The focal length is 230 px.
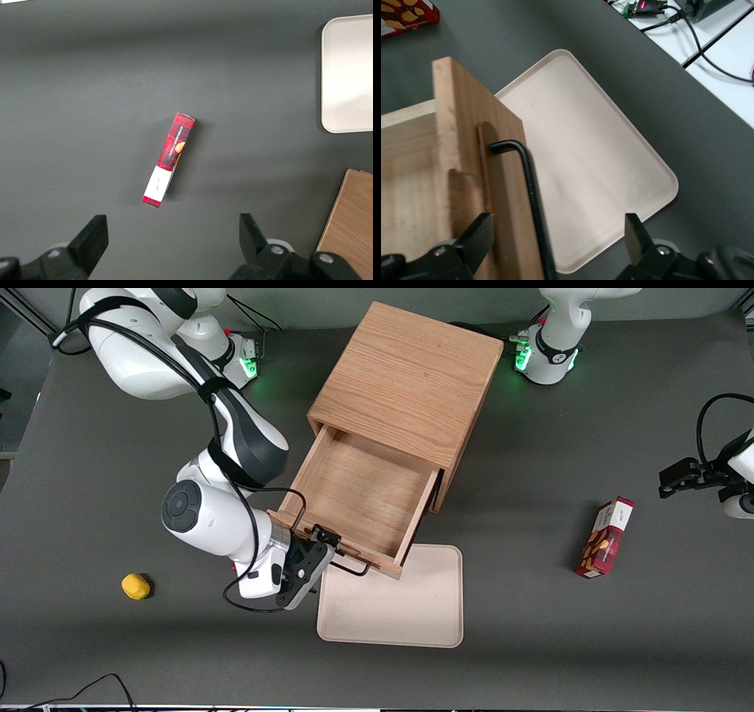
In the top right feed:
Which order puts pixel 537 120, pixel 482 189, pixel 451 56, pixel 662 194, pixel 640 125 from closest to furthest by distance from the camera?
pixel 482 189 < pixel 662 194 < pixel 640 125 < pixel 537 120 < pixel 451 56

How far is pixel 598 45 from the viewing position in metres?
0.486

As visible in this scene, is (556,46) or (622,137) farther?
(556,46)

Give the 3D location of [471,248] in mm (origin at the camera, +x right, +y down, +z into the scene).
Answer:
(-50, 55, 112)

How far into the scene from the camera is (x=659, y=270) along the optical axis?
8.3 centimetres

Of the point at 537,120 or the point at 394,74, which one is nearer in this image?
the point at 537,120

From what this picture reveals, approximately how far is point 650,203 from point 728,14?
1.373 feet

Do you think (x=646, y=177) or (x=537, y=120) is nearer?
(x=646, y=177)

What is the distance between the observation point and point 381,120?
0.254 metres

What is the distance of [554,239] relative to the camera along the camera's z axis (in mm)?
413

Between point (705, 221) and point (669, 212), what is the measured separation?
59 mm

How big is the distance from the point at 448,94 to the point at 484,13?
50.6 centimetres

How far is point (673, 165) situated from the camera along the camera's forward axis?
40.4cm

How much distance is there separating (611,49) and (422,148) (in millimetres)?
395

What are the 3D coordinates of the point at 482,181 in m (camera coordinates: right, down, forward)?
(-0.068, 0.031, 0.172)

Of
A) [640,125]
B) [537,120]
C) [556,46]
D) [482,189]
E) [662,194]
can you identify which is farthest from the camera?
[556,46]

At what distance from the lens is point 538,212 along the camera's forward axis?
0.159 metres

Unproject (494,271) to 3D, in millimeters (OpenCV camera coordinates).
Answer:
(-52, 90, 153)

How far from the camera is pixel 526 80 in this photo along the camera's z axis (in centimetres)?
50.0

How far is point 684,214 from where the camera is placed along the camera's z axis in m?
0.383

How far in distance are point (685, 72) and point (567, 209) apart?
1.144 feet

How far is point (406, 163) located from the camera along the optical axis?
0.301 meters

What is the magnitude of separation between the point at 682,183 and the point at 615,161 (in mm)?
122
